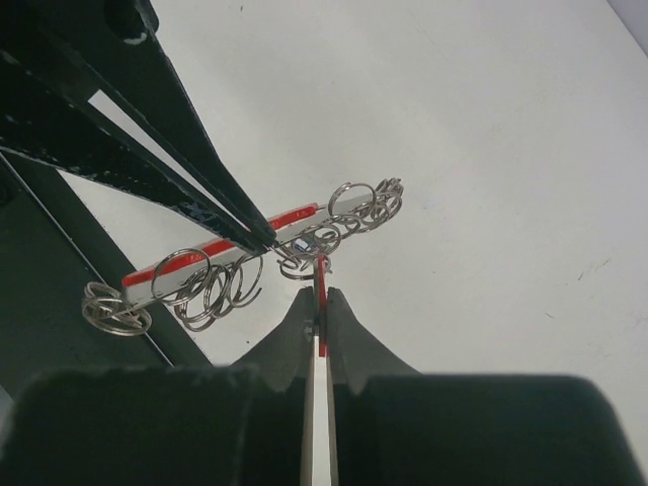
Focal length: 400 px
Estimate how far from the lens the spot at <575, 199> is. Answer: 0.513 meters
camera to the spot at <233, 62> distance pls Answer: 0.448 meters
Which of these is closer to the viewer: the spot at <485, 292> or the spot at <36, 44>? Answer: the spot at <36, 44>
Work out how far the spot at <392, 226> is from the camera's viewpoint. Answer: 0.466 meters
